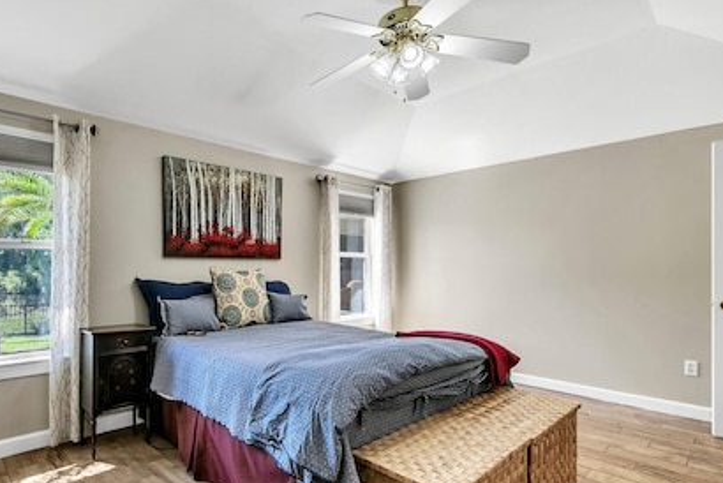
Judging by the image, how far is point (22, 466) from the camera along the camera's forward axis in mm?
2200

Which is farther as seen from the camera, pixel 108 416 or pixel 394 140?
pixel 394 140

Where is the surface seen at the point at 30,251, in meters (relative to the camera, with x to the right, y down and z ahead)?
(-2.22, 0.06, 2.64)

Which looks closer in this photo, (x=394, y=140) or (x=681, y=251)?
(x=681, y=251)

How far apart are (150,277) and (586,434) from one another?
3366 millimetres

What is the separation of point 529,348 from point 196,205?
342cm

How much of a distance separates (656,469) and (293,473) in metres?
2.23

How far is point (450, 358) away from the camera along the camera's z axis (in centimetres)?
227

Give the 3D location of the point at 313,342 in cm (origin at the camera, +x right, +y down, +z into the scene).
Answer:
(-30, 62, 255)

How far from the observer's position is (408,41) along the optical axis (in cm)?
231

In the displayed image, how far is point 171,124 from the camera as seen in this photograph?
331 cm

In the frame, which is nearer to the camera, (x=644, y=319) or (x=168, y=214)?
(x=168, y=214)

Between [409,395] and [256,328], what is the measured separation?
148 cm

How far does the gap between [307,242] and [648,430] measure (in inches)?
123

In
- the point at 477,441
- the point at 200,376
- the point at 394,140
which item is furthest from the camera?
the point at 394,140

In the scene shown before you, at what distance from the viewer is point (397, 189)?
18.2ft

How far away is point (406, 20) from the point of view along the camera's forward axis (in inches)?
89.2

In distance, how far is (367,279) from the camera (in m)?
5.25

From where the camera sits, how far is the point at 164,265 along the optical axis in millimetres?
3283

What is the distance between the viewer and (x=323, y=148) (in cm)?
434

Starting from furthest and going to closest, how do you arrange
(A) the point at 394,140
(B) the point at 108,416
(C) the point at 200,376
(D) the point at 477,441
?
(A) the point at 394,140 → (B) the point at 108,416 → (C) the point at 200,376 → (D) the point at 477,441

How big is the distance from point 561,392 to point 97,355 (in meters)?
3.97

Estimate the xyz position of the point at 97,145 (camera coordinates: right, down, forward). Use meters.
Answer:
(-1.88, -0.67, 2.94)
